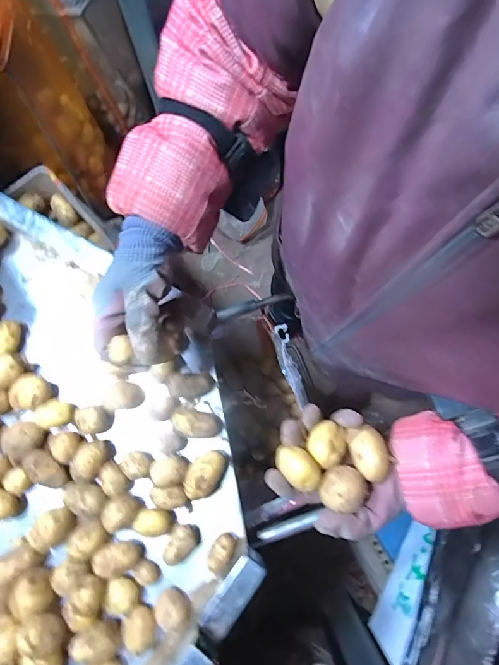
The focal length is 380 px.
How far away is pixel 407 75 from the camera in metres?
0.15

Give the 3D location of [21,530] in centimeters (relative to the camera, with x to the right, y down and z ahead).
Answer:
(-25.9, 22.4, 43.6)

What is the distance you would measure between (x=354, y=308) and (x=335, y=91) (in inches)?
5.77

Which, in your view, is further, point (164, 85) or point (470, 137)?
point (164, 85)

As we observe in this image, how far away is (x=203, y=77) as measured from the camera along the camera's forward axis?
0.31 metres

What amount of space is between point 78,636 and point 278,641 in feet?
2.88

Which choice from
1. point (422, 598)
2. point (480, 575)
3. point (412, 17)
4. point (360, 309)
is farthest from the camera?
point (422, 598)

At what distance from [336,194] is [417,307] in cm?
8.1

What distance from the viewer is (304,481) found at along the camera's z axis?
35.2 centimetres

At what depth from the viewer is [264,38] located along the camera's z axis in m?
0.26

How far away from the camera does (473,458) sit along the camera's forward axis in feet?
1.10

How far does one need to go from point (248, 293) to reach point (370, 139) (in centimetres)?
107.6

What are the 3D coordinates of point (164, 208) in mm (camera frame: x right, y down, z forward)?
(-71, -104, 321)

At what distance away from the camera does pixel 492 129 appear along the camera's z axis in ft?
0.46

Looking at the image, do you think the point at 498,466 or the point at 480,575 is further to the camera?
the point at 480,575

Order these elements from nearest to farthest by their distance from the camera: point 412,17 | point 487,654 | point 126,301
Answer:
1. point 412,17
2. point 126,301
3. point 487,654

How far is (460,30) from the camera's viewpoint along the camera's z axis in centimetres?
13.4

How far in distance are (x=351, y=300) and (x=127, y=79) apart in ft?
4.18

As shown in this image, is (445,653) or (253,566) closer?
(253,566)

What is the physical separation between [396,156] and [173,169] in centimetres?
19.9

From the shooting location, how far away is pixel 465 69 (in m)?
0.14

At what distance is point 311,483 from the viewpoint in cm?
35.0

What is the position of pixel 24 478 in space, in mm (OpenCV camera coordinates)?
(-255, 166, 437)
